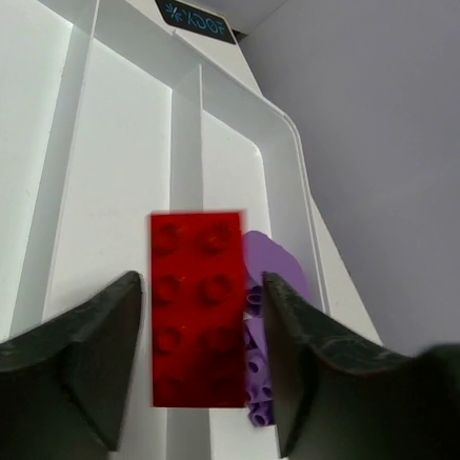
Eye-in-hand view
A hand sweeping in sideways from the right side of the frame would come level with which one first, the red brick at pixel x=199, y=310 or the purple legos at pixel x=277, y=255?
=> the purple legos
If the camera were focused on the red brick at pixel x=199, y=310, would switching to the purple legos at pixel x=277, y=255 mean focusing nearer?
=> no
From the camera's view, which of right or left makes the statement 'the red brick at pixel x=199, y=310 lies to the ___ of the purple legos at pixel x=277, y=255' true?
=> left
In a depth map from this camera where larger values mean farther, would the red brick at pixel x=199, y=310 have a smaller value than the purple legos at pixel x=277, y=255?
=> yes
